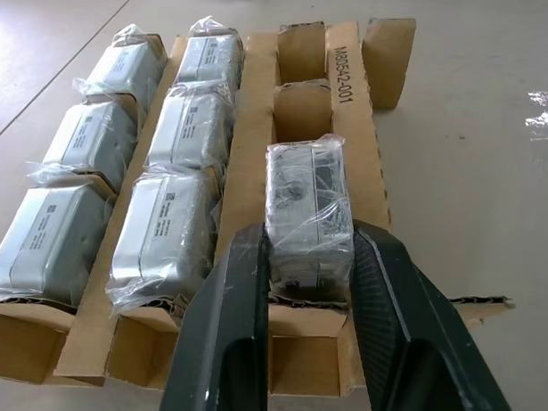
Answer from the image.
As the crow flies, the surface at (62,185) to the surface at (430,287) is 12.6 centimeters.
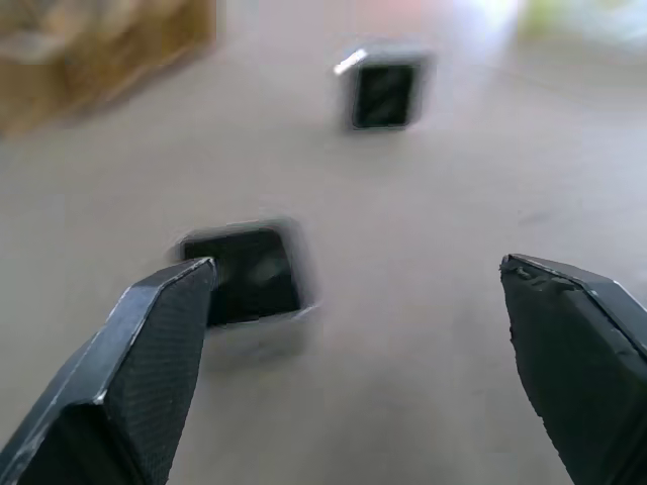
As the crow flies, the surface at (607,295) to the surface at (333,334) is 7.3 centimeters.
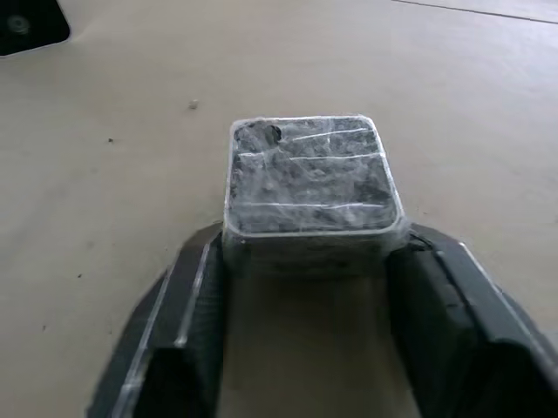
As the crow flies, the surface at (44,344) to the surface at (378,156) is 9.8 centimeters.
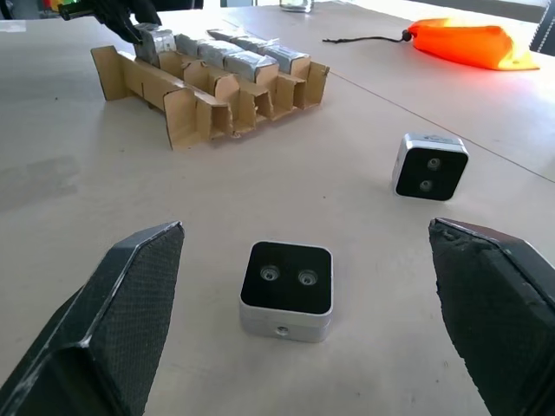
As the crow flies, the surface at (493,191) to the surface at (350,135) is 12.6 centimeters.
